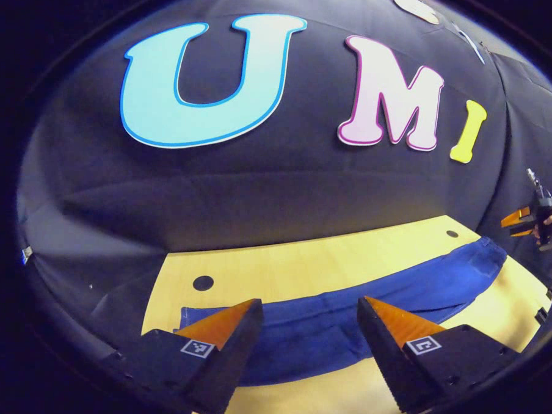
In this image, which is closer: the surface at (322, 315) or the surface at (345, 226)? Return JSON.
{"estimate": "surface at (322, 315)"}
Is the gap between the camera and the surface at (148, 158) smaller than 15 cm? Return JSON.
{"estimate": false}
how much further back is the surface at (325, 270) compared to the surface at (184, 152)
Report lengths in cm. Return JSON.
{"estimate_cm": 13.5}
Camera-to-surface at (201, 118) range (cm)? Return JSON.
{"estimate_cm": 26.3}
